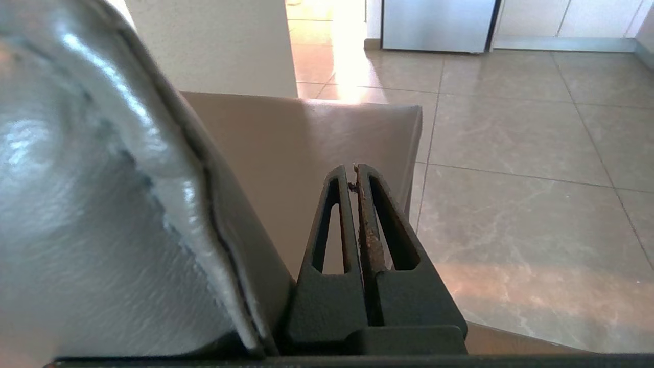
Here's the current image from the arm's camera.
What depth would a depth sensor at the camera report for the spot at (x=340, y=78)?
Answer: 189.3 centimetres
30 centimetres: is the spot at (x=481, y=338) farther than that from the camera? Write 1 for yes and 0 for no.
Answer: 1
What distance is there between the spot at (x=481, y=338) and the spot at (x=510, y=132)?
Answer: 94.1 centimetres
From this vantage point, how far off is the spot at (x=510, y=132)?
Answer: 138.5 centimetres
